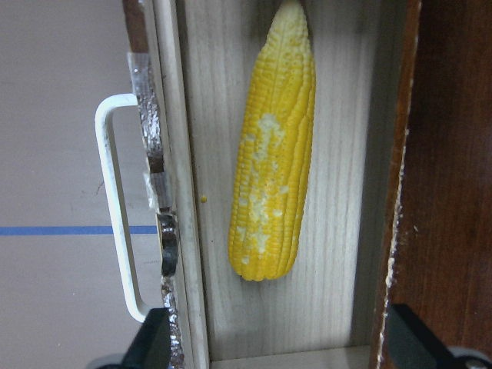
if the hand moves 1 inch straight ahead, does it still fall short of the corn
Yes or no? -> Yes.
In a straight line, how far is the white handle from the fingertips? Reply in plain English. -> From the fingertips, the distance to the white handle comes to 5.5 inches.
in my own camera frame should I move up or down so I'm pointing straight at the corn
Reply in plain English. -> In the wrist camera frame, the gripper points at the corn by going up.
